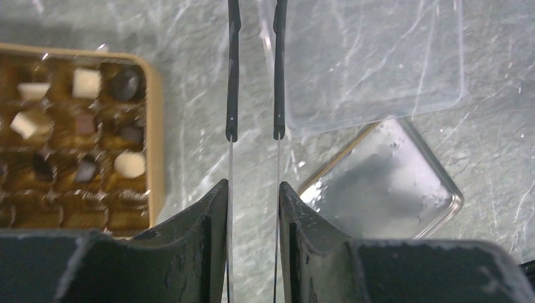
Question: Should the camera swing left or right to bring the metal tray located at x=383, y=192 toward the centre of the view?
Answer: Right.

Question: If every pixel's y were replaced by height minus y, which side would the chocolate located at x=43, y=173 land on, right or left?
Answer: Left.

Question: Suppose a toy car drives from the chocolate located at x=43, y=173 straight to the photo's left side. Does it have to cross the middle of the photo?
Answer: No.

